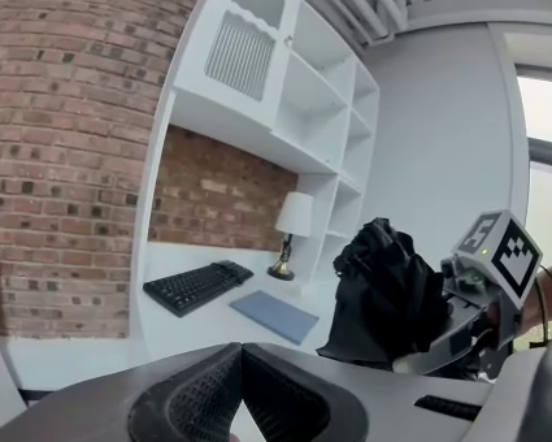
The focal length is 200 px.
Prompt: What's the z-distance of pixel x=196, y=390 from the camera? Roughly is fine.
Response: Roughly 5 cm.

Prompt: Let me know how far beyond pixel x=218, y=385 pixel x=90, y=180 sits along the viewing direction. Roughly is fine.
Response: Roughly 42 cm.

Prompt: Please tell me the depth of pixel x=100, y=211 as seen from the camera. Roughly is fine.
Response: Roughly 52 cm.

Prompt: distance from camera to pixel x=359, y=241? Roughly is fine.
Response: Roughly 20 cm.

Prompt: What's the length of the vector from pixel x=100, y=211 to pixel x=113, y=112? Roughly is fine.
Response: Roughly 35 cm.

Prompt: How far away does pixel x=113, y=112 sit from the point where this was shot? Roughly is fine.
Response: Roughly 50 cm.

